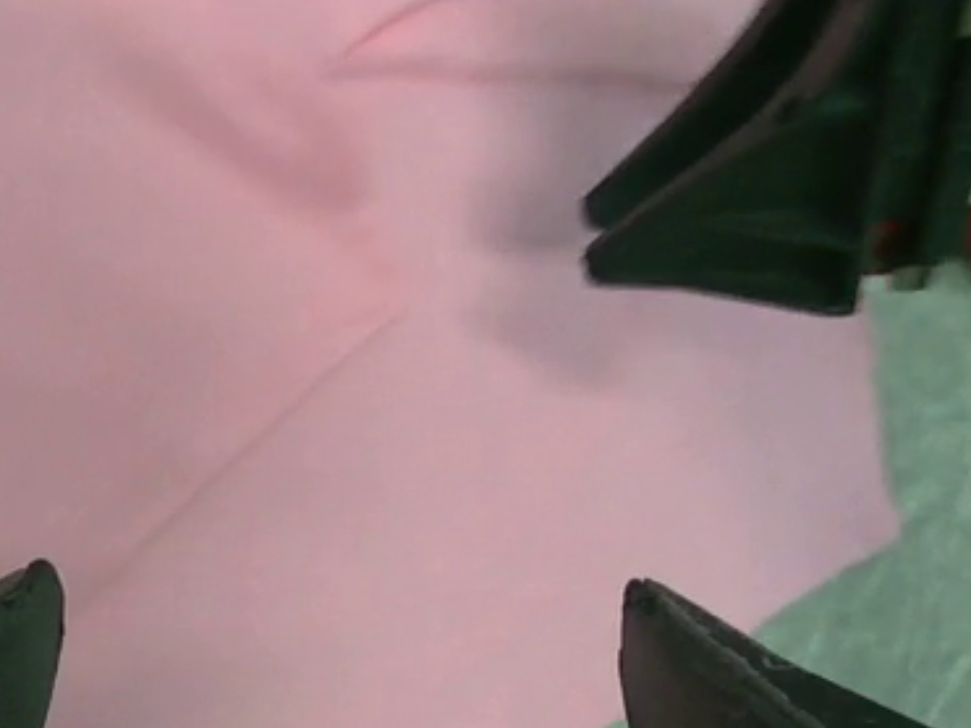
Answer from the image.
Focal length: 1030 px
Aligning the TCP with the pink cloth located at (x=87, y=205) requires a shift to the left.
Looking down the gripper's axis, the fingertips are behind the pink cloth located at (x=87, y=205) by 0.155 metres.
